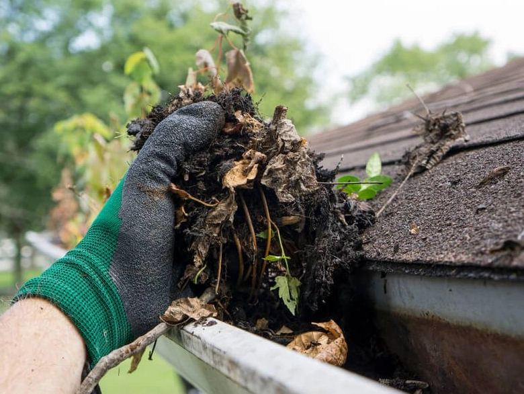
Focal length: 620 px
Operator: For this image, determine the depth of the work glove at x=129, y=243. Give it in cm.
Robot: About 43.1 cm from the camera.
